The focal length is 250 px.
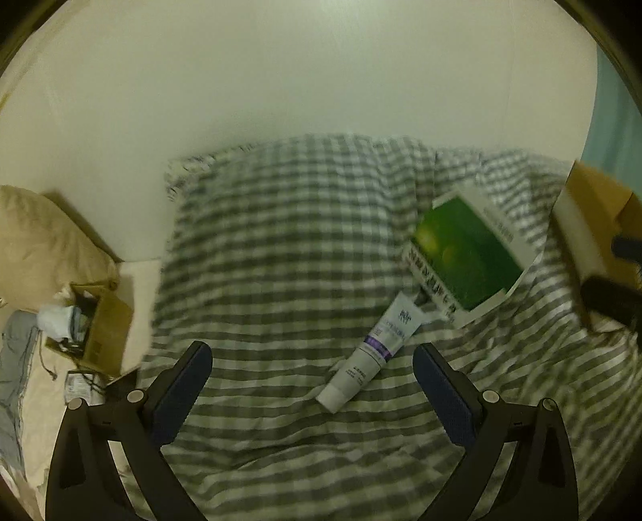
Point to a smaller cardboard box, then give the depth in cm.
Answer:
(106, 328), 31.2 cm

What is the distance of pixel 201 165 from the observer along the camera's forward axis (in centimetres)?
30.1

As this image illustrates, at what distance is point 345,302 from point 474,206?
0.136 meters

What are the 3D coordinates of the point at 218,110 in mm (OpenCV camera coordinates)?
(-130, -227, 272)

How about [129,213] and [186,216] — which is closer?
[186,216]

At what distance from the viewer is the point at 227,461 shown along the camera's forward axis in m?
0.130

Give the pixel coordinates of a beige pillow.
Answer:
(43, 237)

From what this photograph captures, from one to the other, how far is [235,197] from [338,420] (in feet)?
0.708

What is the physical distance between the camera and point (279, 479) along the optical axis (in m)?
0.107

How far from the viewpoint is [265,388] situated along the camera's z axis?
16.7 cm

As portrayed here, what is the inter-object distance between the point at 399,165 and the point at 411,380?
0.766ft

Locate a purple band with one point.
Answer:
(377, 346)

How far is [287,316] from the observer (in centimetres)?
20.4

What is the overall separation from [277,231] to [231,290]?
6.6 centimetres

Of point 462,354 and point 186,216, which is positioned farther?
point 186,216

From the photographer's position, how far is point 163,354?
0.625 feet

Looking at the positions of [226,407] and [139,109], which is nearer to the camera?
[226,407]

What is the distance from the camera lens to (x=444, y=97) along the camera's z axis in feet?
0.831

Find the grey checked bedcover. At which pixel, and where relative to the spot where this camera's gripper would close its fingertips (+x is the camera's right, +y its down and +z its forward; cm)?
(280, 249), offset (-2.7, -5.6, 8.4)

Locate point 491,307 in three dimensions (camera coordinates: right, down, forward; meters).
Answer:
(0.131, 0.025, 0.144)

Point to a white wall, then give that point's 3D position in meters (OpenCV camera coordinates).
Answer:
[321,72], at (0.011, -0.259, 0.240)

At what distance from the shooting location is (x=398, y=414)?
151mm
